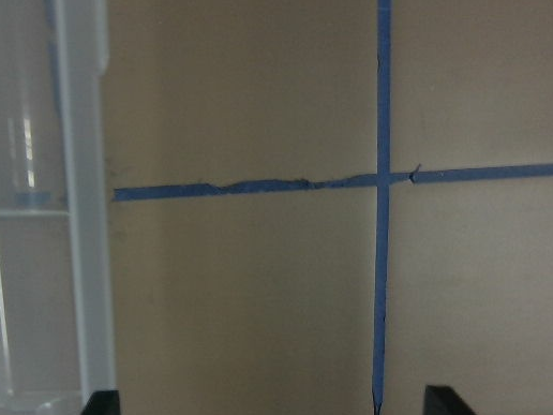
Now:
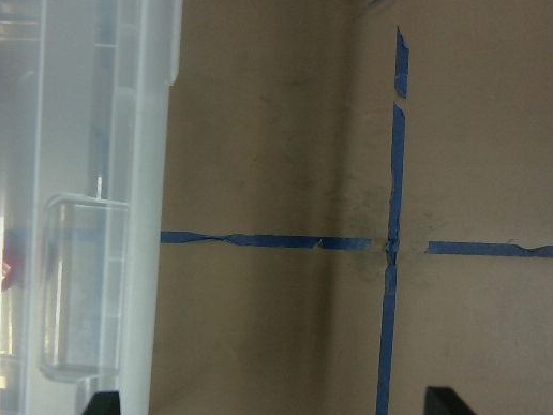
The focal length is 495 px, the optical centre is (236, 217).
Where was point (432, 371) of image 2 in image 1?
[140, 319]
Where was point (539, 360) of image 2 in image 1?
[248, 297]
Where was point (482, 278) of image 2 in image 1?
[177, 221]
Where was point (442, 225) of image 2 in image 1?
[125, 170]
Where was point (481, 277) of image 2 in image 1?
[176, 220]
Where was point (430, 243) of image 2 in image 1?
[116, 191]
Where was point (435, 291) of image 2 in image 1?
[130, 239]
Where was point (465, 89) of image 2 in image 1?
[127, 17]
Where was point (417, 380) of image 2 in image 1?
[127, 329]
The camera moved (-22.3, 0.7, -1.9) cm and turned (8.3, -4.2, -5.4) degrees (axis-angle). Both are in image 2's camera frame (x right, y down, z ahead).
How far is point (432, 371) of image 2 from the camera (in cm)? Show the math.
Same point in image 1: (140, 319)
Lens distortion: small
Without the rotation = (140, 319) rotated by (-8.3, 4.2, 5.4) degrees = (161, 387)
Parallax in x = 161 - 432 = -271 px
Pixels from centre = 161 - 236 = -75 px
Depth = (focal length × move right - pixels from centre × move ahead) / parallax = (495 × (-22.3) - (-75) × (-1.9)) / (-271) = (-11038.5 - 142.5) / (-271) = -11181 / (-271) = 41.3 cm
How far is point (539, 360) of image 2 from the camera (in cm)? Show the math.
Same point in image 1: (248, 297)
Lens distortion: small
Without the rotation = (248, 297) rotated by (-8.3, 4.2, 5.4) degrees = (274, 376)
Parallax in x = 274 - 539 = -265 px
Pixels from centre = 274 - 236 = 38 px
Depth = (focal length × move right - pixels from centre × move ahead) / parallax = (495 × (-22.3) - 38 × (-1.9)) / (-265) = (-11038.5 - (-72.2)) / (-265) = -10966.3 / (-265) = 41.4 cm
